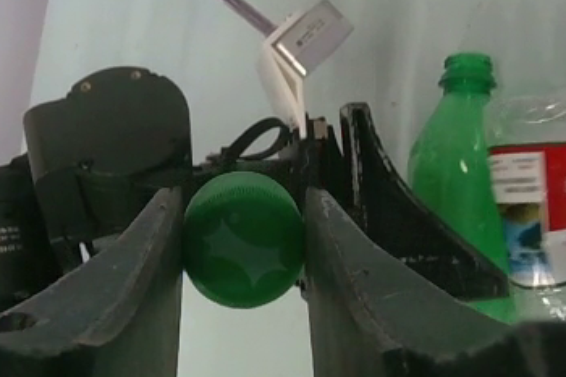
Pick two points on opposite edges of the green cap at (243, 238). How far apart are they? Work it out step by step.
Actual size ≈ 3.1 cm
Opposite edges: (243, 172), (243, 308)
Size in pixels = 308 − 172 = 136 px
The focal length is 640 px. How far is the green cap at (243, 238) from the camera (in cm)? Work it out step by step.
Distance from the camera = focal length × actual size ÷ size in pixels = 640 × 3.1 ÷ 136 = 14.6 cm
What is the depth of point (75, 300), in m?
0.084
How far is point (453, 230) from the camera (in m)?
0.294
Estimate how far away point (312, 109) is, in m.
0.489
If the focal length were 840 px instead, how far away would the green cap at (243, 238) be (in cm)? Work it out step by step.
Distance from the camera = focal length × actual size ÷ size in pixels = 840 × 3.1 ÷ 136 = 19.1 cm
